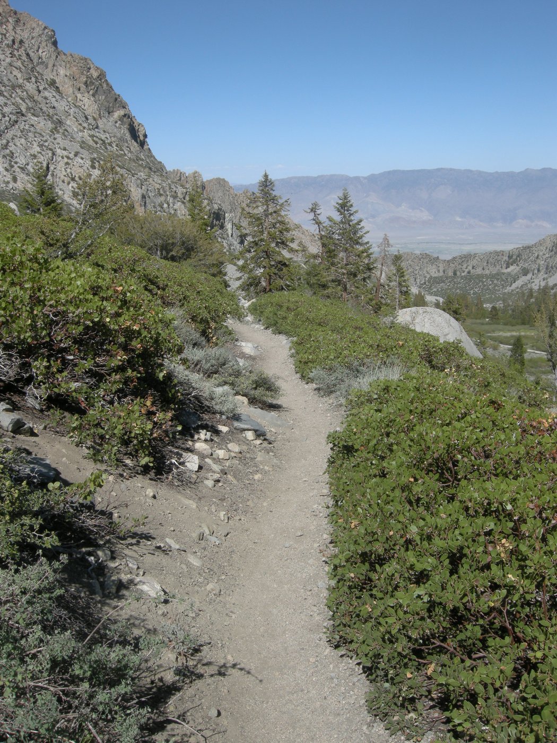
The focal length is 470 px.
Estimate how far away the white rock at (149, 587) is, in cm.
354.1
